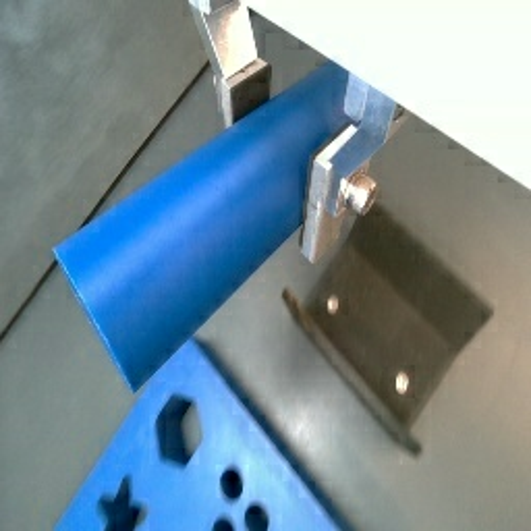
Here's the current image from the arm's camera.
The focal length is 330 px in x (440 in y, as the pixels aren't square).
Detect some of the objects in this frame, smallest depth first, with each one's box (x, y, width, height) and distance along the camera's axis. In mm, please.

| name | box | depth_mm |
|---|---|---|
| metal bracket | [301, 75, 103, 188] | 114 |
| metal bracket | [189, 0, 83, 127] | 138 |
| metal bracket | [282, 205, 210, 249] | 290 |
| blue board with holes | [56, 342, 282, 189] | 299 |

